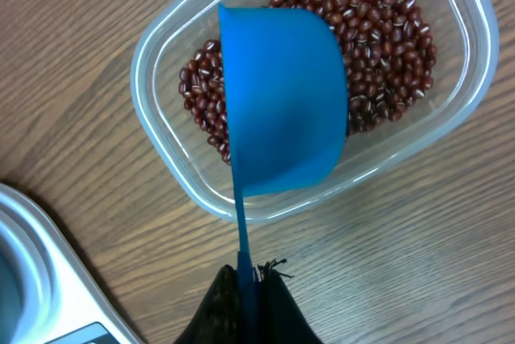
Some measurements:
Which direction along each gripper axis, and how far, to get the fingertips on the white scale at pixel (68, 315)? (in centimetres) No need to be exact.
left 16, down 15, forward 11
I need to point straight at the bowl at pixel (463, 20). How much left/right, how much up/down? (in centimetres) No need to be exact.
right 9, up 8
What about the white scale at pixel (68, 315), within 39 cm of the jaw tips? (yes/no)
yes
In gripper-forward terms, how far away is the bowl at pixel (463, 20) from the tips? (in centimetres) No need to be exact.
8
